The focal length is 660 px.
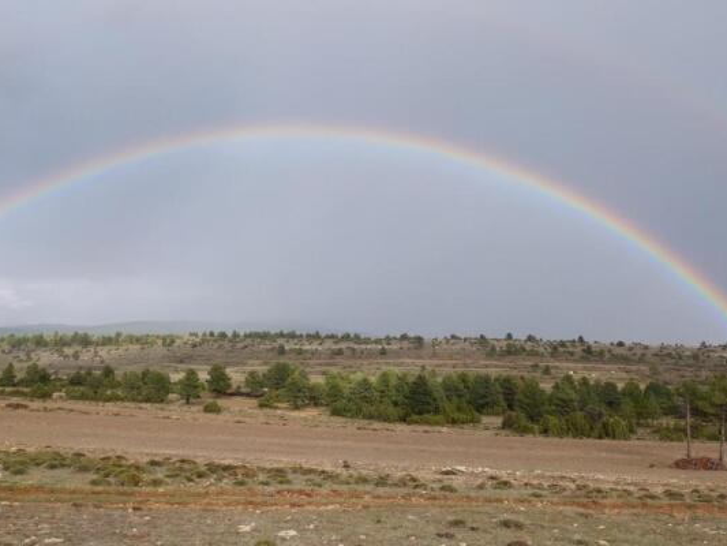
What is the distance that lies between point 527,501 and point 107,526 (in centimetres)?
1805

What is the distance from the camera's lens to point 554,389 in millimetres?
80672

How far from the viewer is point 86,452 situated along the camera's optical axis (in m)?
40.2

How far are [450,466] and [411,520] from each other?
22785 millimetres

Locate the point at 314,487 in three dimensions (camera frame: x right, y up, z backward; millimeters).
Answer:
(-2297, -10042, -30515)

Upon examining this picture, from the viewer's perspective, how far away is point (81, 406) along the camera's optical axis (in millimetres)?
74658

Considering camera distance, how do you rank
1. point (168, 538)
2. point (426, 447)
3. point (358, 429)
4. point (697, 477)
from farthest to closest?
point (358, 429), point (426, 447), point (697, 477), point (168, 538)

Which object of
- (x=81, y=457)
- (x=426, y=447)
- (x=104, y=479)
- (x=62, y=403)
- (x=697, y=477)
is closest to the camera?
(x=104, y=479)

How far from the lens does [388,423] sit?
7379 centimetres

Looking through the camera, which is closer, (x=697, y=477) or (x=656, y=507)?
(x=656, y=507)

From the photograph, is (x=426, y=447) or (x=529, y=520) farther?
(x=426, y=447)

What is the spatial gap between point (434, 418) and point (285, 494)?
48881mm

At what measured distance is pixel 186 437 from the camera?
53323mm

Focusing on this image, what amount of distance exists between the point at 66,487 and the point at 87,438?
23.7 meters

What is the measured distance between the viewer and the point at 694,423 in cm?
7478

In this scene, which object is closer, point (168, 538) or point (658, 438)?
point (168, 538)

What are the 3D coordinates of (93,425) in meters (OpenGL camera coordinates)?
(-24.07, -13.59, -57.69)

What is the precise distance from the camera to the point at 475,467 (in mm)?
44491

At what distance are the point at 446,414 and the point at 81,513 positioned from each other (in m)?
59.2

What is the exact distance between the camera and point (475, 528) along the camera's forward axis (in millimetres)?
21678

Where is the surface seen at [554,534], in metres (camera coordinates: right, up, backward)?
(6.17, -8.46, -21.39)

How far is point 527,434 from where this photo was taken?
67.5 metres

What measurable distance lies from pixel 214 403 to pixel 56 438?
93.6 ft
